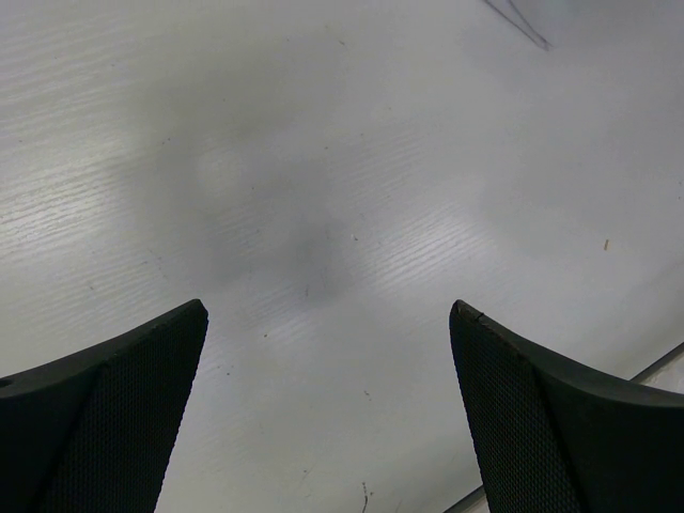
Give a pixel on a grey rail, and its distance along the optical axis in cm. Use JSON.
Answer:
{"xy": [652, 369], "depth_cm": 47.3}

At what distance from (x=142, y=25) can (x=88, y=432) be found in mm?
217

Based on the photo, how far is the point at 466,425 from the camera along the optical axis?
1.255 ft

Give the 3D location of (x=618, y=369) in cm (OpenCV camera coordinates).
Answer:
(29.9, 11.8, 45.0)

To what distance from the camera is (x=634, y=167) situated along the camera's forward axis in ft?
1.255

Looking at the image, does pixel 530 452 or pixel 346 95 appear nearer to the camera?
pixel 530 452

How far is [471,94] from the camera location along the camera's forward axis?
30.1 centimetres

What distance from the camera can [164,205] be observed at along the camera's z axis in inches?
9.60

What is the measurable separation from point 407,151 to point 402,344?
0.486 feet

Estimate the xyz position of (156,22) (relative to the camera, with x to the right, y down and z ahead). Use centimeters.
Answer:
(-9.9, -12.6, 22.1)

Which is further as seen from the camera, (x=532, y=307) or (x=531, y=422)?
(x=532, y=307)

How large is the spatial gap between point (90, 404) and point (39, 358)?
0.663ft

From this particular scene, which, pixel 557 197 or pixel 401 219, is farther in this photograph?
pixel 557 197

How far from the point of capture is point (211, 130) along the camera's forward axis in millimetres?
243

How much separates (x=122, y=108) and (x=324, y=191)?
12.5 centimetres

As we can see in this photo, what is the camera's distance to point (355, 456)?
34.2 centimetres

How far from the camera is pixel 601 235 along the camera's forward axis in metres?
0.388

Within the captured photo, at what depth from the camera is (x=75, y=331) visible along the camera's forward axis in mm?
242
